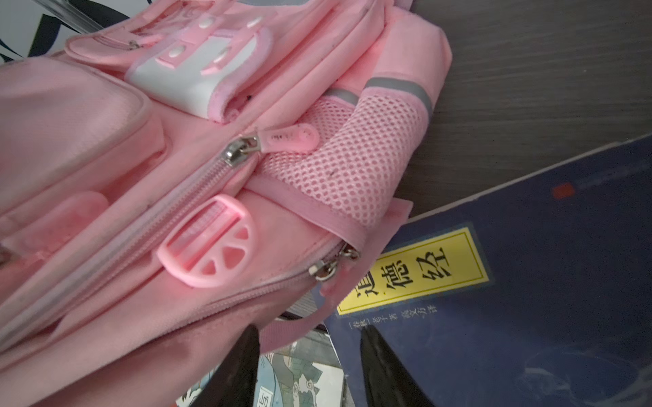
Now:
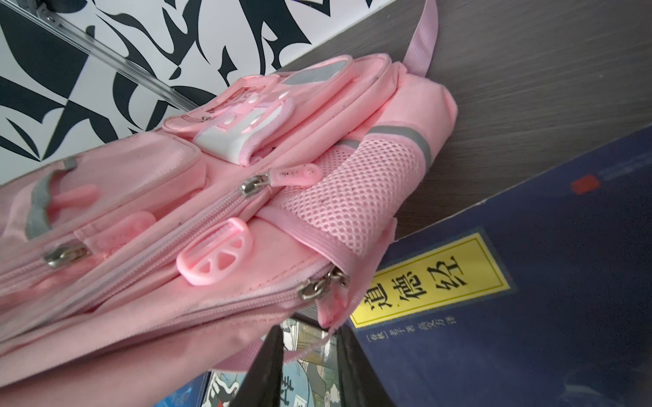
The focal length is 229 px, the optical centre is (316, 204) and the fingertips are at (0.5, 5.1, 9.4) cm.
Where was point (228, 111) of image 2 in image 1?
[169, 37]
